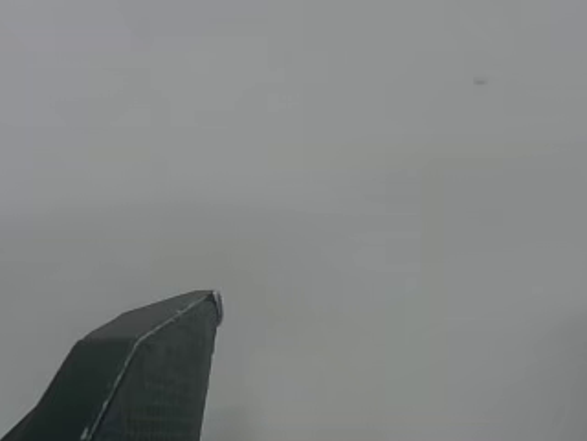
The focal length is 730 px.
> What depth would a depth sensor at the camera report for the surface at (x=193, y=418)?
89 mm.
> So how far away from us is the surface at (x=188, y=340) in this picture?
90 mm.
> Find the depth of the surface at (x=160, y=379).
79 mm.
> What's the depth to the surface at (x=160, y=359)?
80 mm.
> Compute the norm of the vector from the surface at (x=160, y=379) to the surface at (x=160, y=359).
2 mm.
